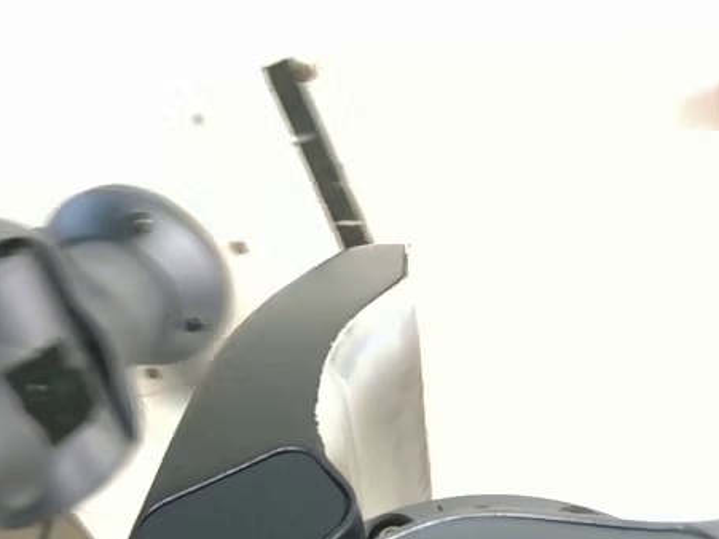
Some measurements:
the surface at (635,385) observed depth (centimetres)	31.7
the surface at (19,193)-the surface at (341,134) closer to camera	surface at (341,134)
the surface at (635,385) distance from the surface at (491,168) (centimetres)	14.1
measured depth of the surface at (491,168) (centimetres)	28.9
